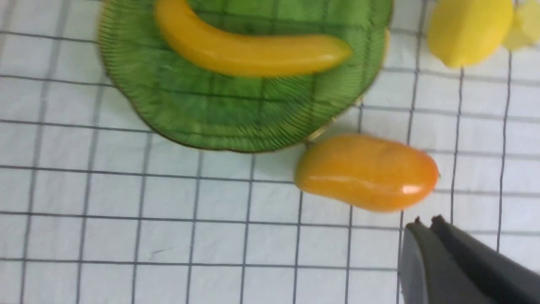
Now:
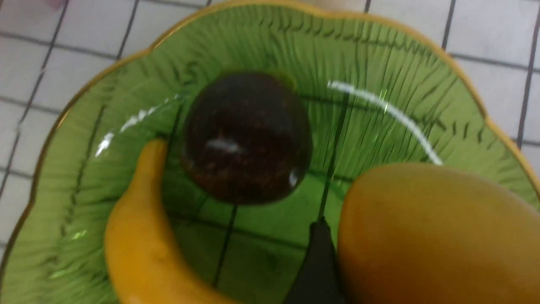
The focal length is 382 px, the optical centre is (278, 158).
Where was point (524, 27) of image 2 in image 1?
out of view
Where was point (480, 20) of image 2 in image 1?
out of view
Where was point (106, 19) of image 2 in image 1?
out of view
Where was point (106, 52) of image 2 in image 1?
out of view
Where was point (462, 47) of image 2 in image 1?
out of view
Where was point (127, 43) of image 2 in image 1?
out of view
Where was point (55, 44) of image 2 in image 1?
out of view
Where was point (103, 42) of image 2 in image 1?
out of view
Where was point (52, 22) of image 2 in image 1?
out of view
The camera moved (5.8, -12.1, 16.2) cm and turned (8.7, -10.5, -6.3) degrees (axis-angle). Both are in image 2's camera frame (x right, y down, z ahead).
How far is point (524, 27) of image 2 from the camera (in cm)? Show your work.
Match in image 1: out of view, so can't triangulate
Estimated depth ≈ 18.7 cm
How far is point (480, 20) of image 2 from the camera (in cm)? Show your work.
Match in image 1: out of view, so can't triangulate
Estimated depth ≈ 18.9 cm
